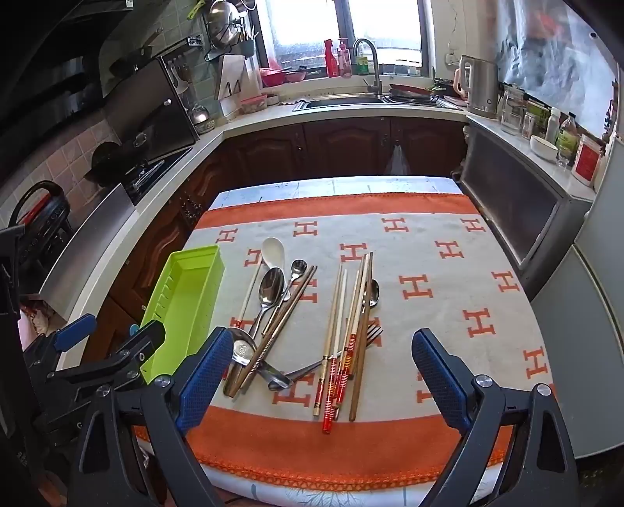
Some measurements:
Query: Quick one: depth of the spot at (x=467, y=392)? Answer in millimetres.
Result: The camera sees the spot at (x=467, y=392) at a depth of 68 mm.
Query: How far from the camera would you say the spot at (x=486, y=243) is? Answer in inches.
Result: The z-distance from the camera to the spot at (x=486, y=243) is 15 in.
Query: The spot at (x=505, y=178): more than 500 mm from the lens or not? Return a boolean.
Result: True
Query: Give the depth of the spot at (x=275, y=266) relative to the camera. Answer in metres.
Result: The spot at (x=275, y=266) is at a depth of 0.40 m.
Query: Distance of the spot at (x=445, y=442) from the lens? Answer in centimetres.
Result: The spot at (x=445, y=442) appears at a camera distance of 19 cm.
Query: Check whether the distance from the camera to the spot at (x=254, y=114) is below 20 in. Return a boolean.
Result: False
